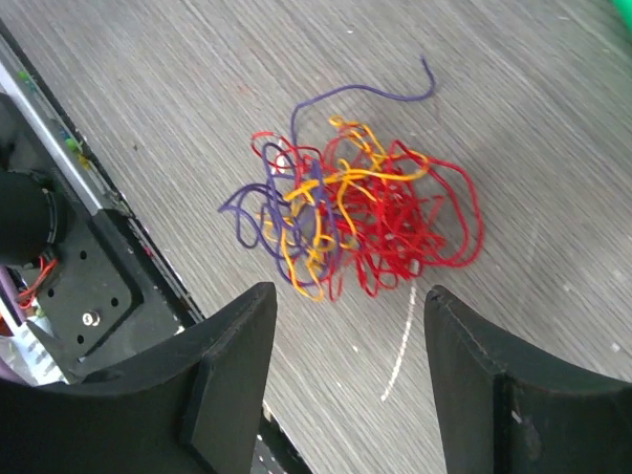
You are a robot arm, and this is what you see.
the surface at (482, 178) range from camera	221 mm
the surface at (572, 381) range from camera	66 mm
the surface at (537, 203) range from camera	211 mm
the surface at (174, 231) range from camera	298 mm
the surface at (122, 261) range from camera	309 mm
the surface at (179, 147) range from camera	295 mm
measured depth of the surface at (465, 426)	89 mm
